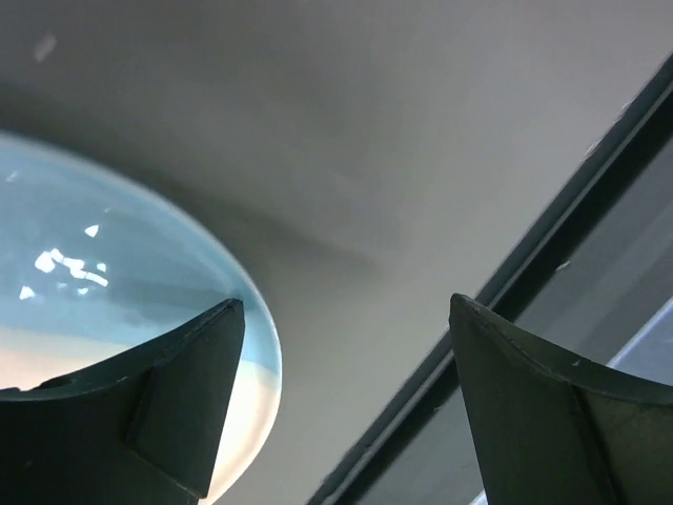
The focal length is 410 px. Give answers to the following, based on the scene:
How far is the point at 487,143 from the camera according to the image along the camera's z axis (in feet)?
0.53

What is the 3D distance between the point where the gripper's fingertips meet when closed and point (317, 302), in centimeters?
2.5

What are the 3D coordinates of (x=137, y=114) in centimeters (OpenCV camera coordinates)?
(-5.7, -3.9, 11.3)

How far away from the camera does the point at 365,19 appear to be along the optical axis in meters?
0.12

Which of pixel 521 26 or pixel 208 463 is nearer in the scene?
pixel 208 463

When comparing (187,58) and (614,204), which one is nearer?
(187,58)

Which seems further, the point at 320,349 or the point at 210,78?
the point at 320,349

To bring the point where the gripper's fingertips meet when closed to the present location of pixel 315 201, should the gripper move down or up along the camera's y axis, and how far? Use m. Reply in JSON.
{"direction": "up", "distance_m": 0.038}

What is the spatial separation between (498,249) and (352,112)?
0.10 m

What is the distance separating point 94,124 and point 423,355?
17.8cm

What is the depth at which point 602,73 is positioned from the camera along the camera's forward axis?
0.539 feet

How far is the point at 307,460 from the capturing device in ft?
0.75

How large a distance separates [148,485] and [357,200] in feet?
0.35

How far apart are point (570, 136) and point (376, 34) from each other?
10.3 cm

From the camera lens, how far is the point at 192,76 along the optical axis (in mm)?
113

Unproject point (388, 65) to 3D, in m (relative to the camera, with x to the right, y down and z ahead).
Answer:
(0.015, -0.060, 0.131)

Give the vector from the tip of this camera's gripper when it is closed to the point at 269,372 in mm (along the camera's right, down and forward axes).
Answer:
(-31, 30, 20)

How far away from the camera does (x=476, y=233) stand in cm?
18.5

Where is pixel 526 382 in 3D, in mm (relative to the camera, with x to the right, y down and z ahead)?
(37, 26, 82)

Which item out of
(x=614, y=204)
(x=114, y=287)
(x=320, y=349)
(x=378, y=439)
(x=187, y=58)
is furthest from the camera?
(x=378, y=439)

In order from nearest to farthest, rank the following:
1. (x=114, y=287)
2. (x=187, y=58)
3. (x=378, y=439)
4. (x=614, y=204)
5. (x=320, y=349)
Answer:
(x=187, y=58) < (x=114, y=287) < (x=320, y=349) < (x=614, y=204) < (x=378, y=439)

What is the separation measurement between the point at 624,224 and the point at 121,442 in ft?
0.81

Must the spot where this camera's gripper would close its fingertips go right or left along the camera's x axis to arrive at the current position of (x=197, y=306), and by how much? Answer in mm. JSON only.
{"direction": "left", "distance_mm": 53}

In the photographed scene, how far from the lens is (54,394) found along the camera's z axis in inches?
2.44

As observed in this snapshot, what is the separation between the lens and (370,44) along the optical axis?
12.6 cm

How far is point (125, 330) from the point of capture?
0.14 m

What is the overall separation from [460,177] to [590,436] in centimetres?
12.0
